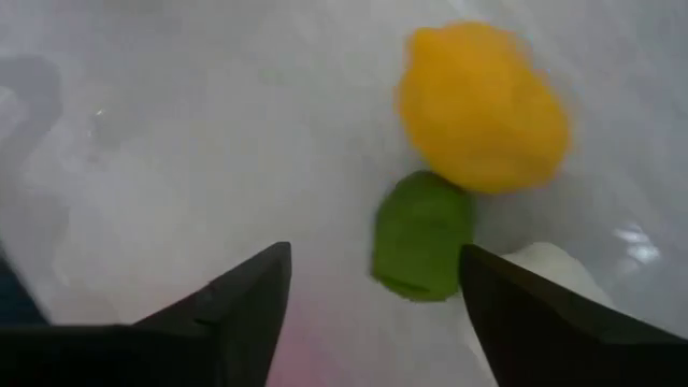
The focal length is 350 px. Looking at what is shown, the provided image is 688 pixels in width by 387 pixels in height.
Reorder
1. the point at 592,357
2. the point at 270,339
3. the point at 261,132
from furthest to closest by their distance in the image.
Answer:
the point at 261,132 → the point at 270,339 → the point at 592,357

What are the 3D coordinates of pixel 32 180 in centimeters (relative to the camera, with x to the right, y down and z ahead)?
(-21.6, -1.1, 23.9)

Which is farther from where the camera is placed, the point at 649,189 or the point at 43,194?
the point at 43,194

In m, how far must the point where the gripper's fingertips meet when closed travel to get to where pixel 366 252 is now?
0.062

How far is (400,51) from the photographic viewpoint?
5.99 inches

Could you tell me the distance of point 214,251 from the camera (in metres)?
0.199

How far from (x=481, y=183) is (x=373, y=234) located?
0.063m

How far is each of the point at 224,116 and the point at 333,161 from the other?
0.066m

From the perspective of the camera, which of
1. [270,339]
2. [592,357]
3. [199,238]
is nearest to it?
[592,357]

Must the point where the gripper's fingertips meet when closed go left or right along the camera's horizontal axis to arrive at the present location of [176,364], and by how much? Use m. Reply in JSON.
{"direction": "left", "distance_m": 0.033}

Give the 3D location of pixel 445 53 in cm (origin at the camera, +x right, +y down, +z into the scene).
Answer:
(3.1, -4.4, 10.8)

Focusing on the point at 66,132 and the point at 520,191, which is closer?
the point at 520,191

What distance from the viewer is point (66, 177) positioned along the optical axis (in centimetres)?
22.9

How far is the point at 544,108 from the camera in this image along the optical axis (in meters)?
0.108

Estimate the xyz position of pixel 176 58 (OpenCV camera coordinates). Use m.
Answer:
(-0.092, -0.074, 0.189)

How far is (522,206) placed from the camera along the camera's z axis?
14.6cm

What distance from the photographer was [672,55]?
124 mm

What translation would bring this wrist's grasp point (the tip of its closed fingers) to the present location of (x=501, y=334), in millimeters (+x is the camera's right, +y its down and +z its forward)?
(26, 14, -27)

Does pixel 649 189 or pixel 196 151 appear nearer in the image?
pixel 649 189

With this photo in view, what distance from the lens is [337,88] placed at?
0.163 meters

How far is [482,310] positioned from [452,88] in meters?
0.064

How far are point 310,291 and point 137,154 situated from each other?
0.131 metres

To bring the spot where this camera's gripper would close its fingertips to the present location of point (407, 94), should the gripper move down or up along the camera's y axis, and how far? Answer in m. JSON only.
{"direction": "up", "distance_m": 0.052}

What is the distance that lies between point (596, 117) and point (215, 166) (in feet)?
0.582

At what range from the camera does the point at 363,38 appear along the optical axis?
0.156 meters

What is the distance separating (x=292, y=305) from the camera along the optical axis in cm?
18.8

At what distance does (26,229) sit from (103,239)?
0.247 feet
